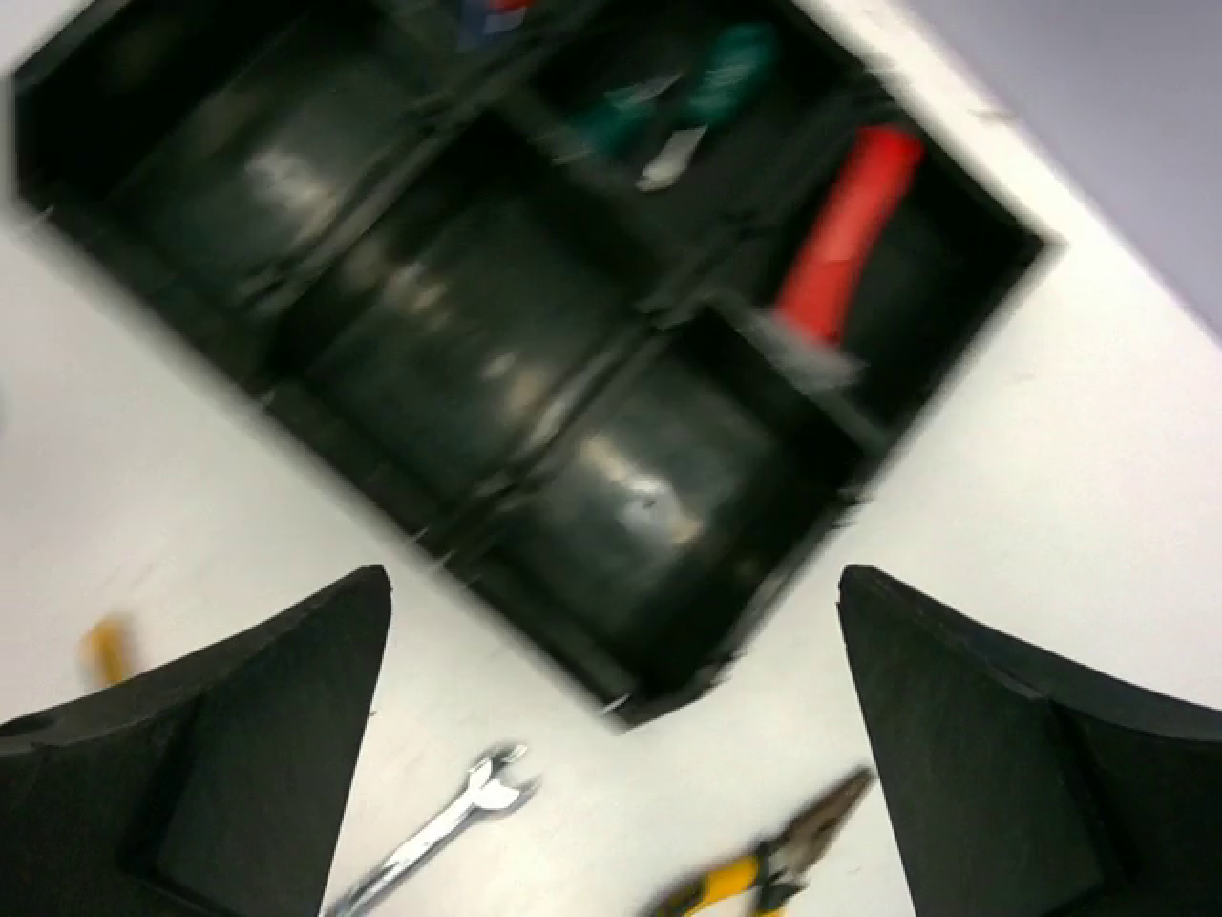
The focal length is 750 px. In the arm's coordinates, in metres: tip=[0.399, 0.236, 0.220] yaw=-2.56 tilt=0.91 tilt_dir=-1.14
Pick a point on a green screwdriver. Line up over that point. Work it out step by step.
Green screwdriver: pixel (697, 98)
Where the gripper would land: (529, 535)
Error right in the picture ≈ 0.083 m
Error up in the picture ≈ 0.214 m
Picture right, in the arm's axes = (cos(yaw), sin(yaw)) = (cos(-2.56), sin(-2.56)) = (-0.836, -0.549)
Picture up, in the arm's axes = (-sin(yaw), cos(yaw)) = (0.549, -0.836)
Move = error right × picture right + error up × picture up = 0.083 × (-0.836, -0.549) + 0.214 × (0.549, -0.836) = (0.048, -0.224) m
New position = tip + move = (0.399, 0.236) + (0.048, -0.224) = (0.447, 0.012) m
Distance to move = √(0.048² + (-0.224)²) = 0.229 m
Already lined up (within 0.02 m)? 0.229 ≥ 0.02, so no
